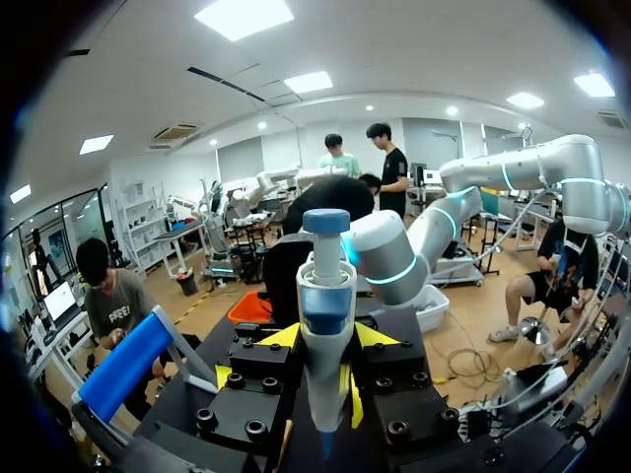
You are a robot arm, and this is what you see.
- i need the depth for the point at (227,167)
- Roughly 18.2 feet
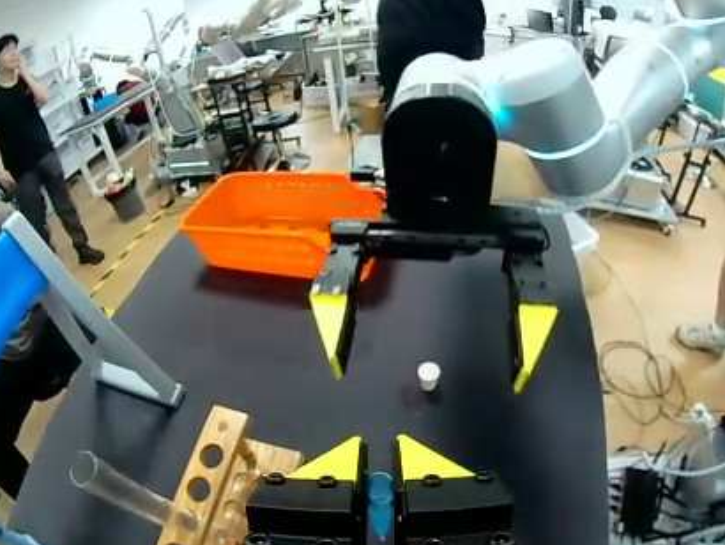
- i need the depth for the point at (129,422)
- Roughly 1.2 feet
